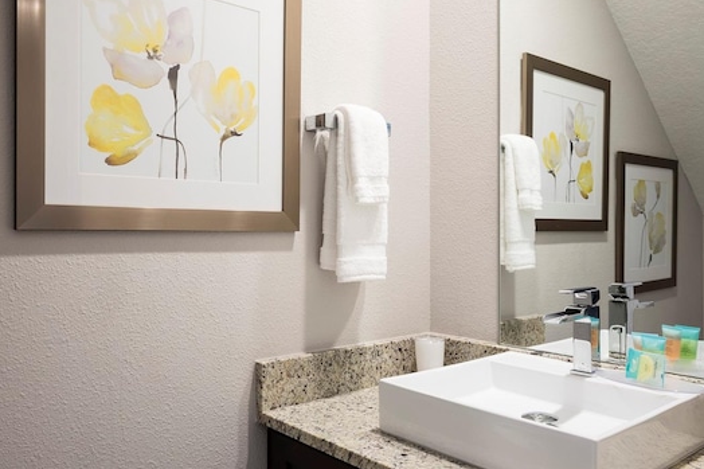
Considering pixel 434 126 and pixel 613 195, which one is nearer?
pixel 613 195

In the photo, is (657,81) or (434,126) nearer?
(657,81)

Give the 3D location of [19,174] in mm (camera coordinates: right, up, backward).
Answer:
(-607, 110, -1095)

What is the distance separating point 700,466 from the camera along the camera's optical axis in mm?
1128

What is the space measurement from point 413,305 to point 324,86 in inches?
26.9

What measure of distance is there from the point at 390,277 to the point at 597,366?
22.9 inches

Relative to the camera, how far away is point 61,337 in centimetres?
115

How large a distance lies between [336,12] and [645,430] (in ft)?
3.96

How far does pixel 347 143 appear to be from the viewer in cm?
148

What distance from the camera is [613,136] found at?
1472 millimetres

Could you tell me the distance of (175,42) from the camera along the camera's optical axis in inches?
51.1

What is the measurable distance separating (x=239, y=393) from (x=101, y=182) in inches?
22.6

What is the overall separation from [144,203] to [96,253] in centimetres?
14

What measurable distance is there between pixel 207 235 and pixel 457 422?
67 cm

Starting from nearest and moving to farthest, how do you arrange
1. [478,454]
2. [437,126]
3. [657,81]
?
1. [478,454]
2. [657,81]
3. [437,126]

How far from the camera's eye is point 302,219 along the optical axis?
1.54 m

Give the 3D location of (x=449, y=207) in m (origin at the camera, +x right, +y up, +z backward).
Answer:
(0.28, 0.08, -1.79)

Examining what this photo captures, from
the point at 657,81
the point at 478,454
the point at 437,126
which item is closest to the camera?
the point at 478,454

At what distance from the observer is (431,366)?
5.45 ft

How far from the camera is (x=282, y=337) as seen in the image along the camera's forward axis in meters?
1.50

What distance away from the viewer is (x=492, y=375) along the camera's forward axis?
1528 mm

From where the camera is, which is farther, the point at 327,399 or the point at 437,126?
the point at 437,126

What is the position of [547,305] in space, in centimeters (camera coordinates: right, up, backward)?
(50, -18, -159)
